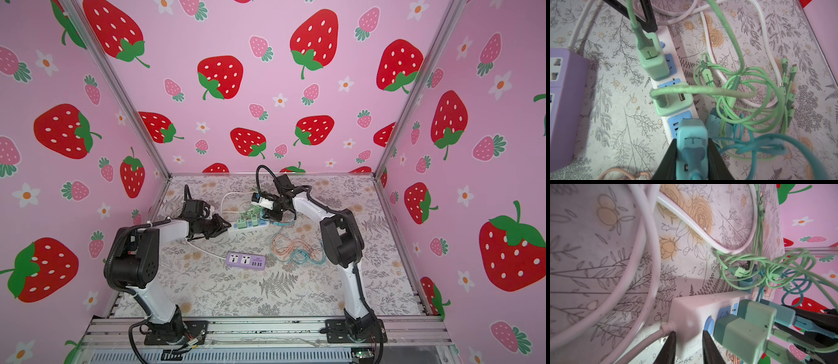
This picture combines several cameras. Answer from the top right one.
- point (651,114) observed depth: 17.0 centimeters
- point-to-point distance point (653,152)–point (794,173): 23.9 centimeters
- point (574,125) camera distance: 15.1 centimeters
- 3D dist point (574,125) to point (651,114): 11.1 centimeters
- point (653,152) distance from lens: 15.9 centimeters
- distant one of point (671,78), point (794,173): Point (794,173)
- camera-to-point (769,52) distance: 19.9 centimeters
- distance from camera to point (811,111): 19.6 centimeters
